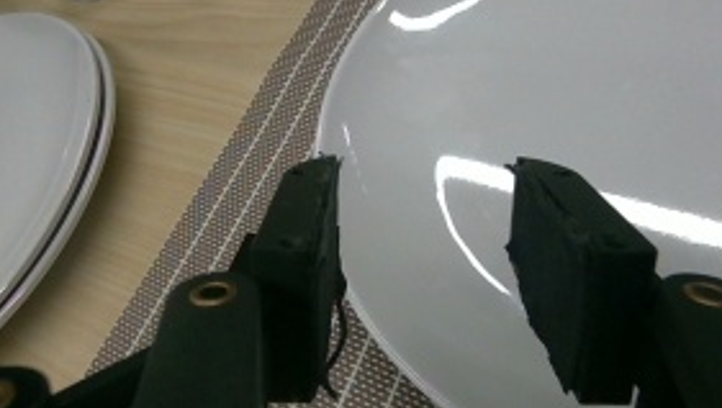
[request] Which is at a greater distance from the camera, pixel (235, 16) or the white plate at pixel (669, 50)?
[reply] Probably pixel (235, 16).
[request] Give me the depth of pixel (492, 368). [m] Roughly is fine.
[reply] About 0.14 metres from the camera.
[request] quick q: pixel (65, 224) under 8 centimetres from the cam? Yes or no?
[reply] No
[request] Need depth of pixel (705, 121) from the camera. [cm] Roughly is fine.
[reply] Estimated at 16 centimetres.
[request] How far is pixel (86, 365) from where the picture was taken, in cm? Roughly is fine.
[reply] Estimated at 19 centimetres.
